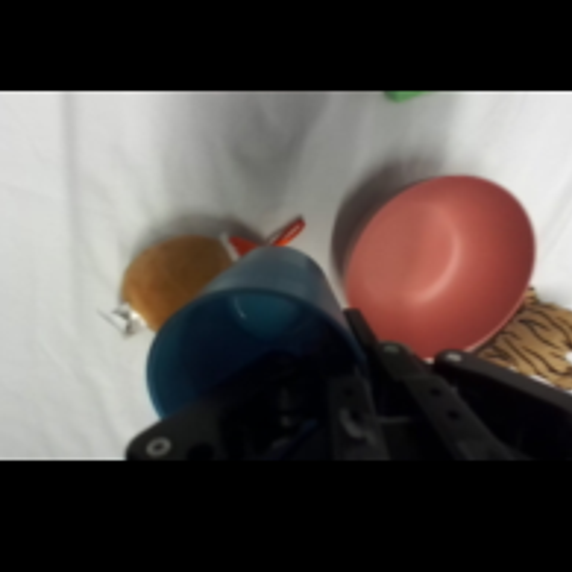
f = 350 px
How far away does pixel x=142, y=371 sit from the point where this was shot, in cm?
38.9 centimeters.
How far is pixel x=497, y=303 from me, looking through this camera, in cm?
35.6 centimeters.
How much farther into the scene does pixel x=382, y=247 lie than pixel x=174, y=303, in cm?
8.2 centimeters.
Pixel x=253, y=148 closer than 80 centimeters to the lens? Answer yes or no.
Yes.
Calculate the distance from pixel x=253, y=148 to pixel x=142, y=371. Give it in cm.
26.3 centimeters.
